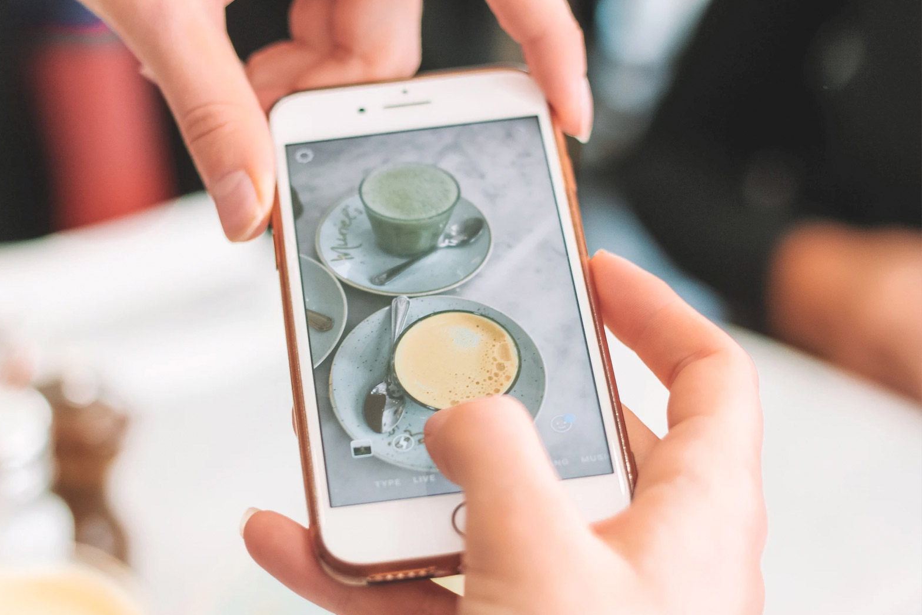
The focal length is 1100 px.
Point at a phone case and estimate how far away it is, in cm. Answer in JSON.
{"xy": [302, 428], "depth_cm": 25.2}
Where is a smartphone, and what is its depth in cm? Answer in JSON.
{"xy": [431, 305], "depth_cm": 26.4}
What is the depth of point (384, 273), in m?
0.266
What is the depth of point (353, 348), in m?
0.260
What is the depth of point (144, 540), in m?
0.331
